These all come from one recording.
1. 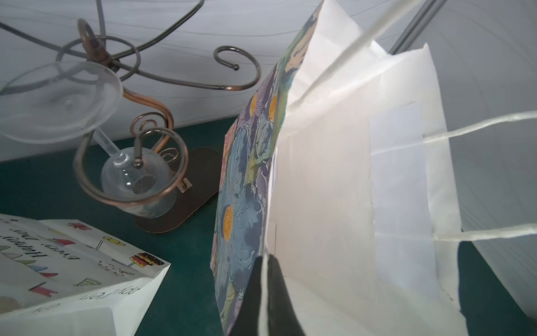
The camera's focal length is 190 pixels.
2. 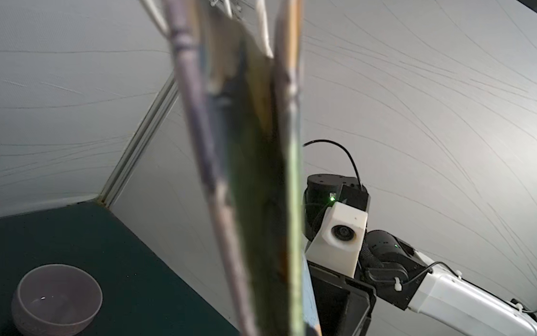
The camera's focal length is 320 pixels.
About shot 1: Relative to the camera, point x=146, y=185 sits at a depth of 213 millimeters.
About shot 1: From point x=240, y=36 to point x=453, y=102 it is 560 millimeters.
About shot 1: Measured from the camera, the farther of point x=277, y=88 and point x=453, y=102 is point x=453, y=102.
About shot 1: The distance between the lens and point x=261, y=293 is 70 millimeters.
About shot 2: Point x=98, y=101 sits 699 millimeters from the camera.
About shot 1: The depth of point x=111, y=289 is 227 millimeters.
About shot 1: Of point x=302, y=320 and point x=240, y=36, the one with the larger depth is point x=240, y=36.
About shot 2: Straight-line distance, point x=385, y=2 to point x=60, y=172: 808 millimeters.
